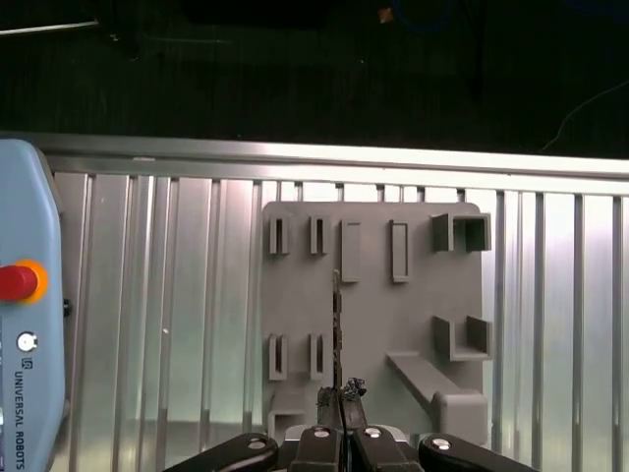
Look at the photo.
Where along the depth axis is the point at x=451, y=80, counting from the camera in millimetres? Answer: 1177
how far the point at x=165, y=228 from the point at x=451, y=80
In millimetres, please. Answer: 1094
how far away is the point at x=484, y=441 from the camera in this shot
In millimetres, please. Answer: 226
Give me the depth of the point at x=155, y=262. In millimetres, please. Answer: 366
